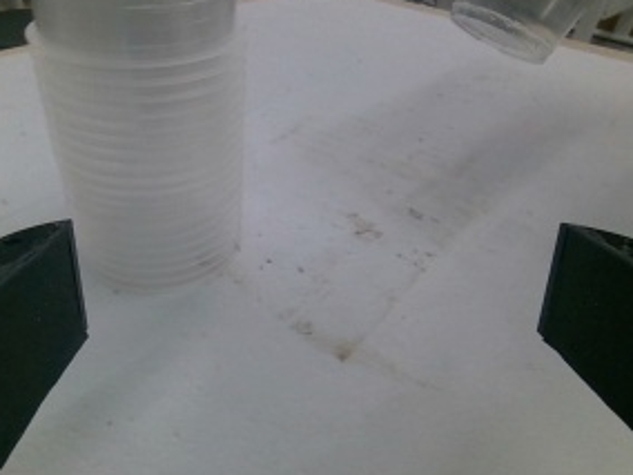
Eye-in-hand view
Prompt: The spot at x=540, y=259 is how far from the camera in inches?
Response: From where the picture was taken, the spot at x=540, y=259 is about 9.1 in away.

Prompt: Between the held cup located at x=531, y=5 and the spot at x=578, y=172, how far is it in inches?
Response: As the crow flies, the spot at x=578, y=172 to the held cup located at x=531, y=5 is 4.7 in.

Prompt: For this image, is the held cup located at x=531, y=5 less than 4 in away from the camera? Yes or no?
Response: no

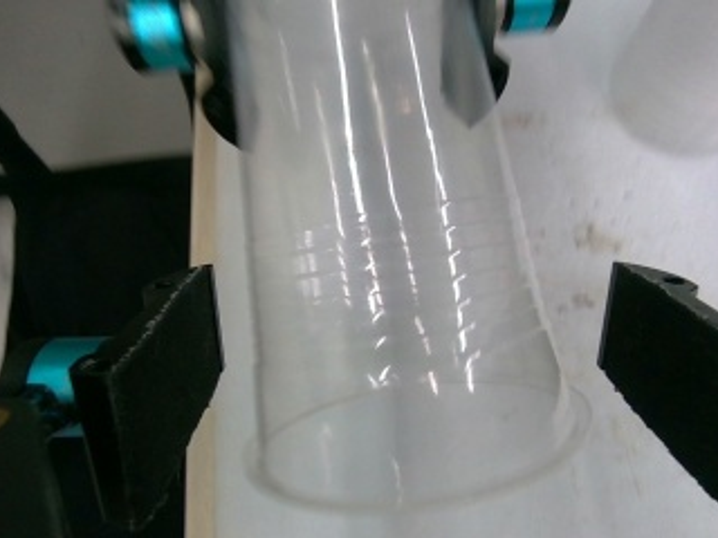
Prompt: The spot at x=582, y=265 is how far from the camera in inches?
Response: From where the picture was taken, the spot at x=582, y=265 is about 8.4 in away.

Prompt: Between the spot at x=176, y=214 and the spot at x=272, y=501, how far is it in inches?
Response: As the crow flies, the spot at x=272, y=501 to the spot at x=176, y=214 is 10.3 in.

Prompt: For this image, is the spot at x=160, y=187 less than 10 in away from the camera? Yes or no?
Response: no

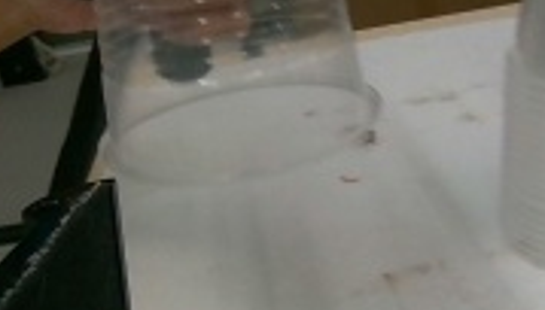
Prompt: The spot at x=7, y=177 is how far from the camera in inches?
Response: From where the picture was taken, the spot at x=7, y=177 is about 64.5 in away.

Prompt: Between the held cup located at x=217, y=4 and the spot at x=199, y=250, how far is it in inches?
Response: As the crow flies, the spot at x=199, y=250 to the held cup located at x=217, y=4 is 9.1 in.

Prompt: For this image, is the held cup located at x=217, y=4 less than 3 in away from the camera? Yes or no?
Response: no

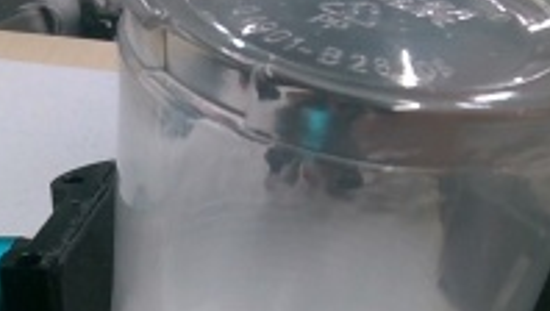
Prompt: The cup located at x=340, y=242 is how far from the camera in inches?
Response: From where the picture was taken, the cup located at x=340, y=242 is about 2.7 in away.

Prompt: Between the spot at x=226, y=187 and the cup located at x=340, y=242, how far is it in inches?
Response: As the crow flies, the cup located at x=340, y=242 to the spot at x=226, y=187 is 0.6 in.

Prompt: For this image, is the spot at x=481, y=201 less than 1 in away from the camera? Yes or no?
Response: no

